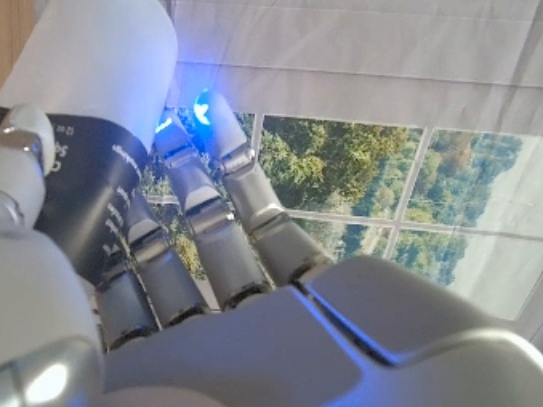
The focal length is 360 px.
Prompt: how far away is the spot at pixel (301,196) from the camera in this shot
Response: 50 cm

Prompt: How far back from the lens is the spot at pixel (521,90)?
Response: 48 cm

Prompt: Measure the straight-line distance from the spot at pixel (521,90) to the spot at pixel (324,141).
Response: 20 cm

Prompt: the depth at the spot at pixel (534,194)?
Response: 53 cm

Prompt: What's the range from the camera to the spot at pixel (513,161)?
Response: 51 cm

